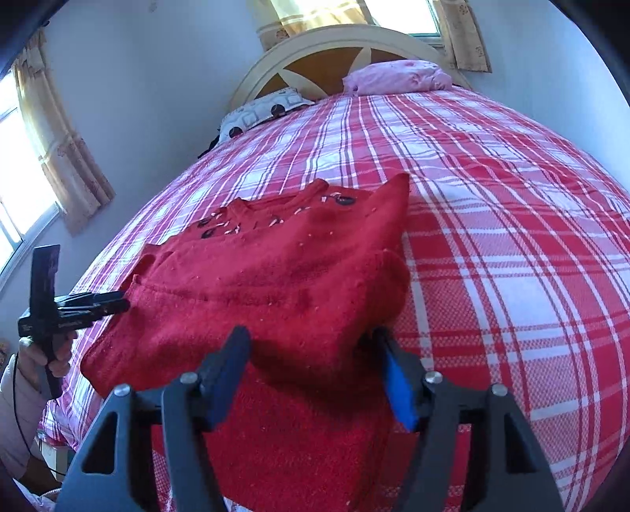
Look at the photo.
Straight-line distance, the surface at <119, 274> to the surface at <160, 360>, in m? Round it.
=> About 0.37 meters, straight-line.
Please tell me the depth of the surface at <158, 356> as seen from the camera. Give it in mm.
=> Estimated at 183 millimeters.
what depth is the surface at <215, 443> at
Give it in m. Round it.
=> Depth: 0.11 meters.
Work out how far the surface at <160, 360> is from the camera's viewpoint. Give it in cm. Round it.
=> Roughly 18 centimeters from the viewpoint.
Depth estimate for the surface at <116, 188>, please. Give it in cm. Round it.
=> That's 121 centimeters.
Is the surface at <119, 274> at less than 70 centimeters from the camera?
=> yep
